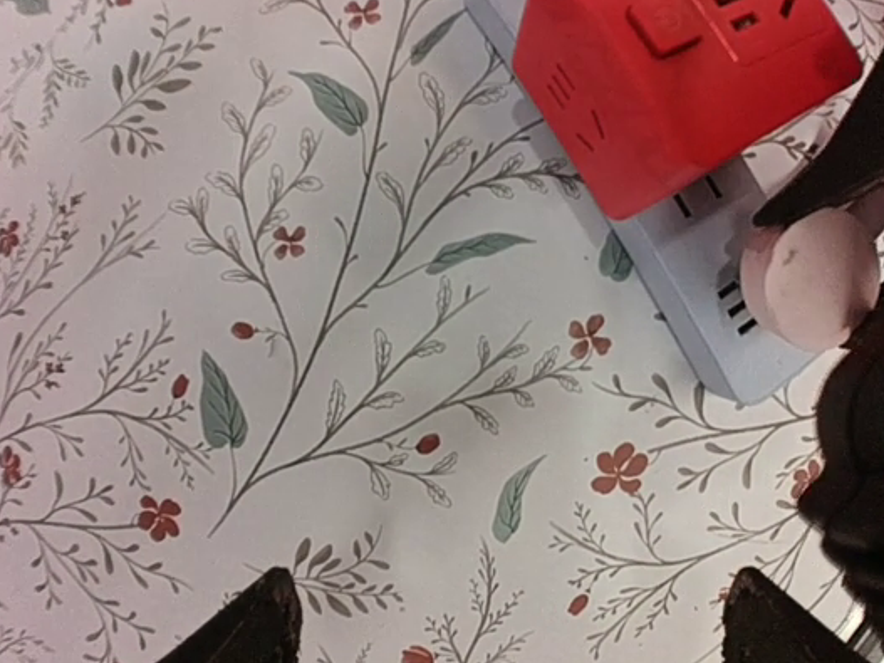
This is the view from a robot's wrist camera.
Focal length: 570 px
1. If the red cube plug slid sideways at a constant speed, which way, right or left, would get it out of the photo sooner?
right
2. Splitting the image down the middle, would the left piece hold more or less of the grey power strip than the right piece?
less
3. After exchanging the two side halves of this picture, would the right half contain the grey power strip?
no
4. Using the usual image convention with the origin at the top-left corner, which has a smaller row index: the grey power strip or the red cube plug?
the red cube plug
